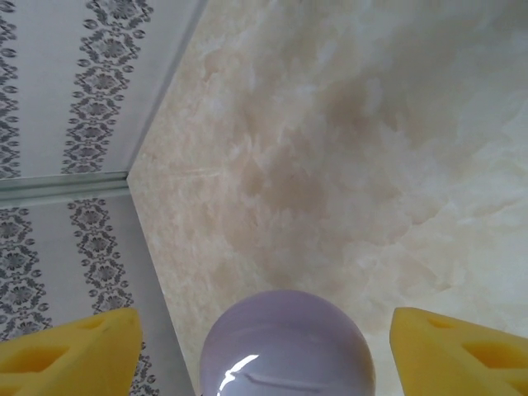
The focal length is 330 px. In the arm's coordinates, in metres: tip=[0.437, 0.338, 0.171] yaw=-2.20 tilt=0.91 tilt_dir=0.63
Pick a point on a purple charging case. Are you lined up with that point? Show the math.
Purple charging case: at (286, 346)
Going straight down, the gripper lands at: (266, 324)
Error right in the picture ≈ 0.007 m
Error up in the picture ≈ -0.004 m
Picture right, in the arm's axes = (cos(yaw), sin(yaw)) = (cos(-2.20), sin(-2.20)) = (-0.589, -0.808)
Picture up, in the arm's axes = (-sin(yaw), cos(yaw)) = (0.808, -0.589)
Move = error right × picture right + error up × picture up = 0.007 × (-0.589, -0.808) + (-0.004) × (0.808, -0.589) = (-0.007, -0.003) m
Target = tip + move = (0.437, 0.338) + (-0.007, -0.003) = (0.430, 0.335) m
Distance to move = √((-0.007)² + (-0.003)²) = 0.008 m
Lined up (within 0.02 m)? 0.008 < 0.02, so yes
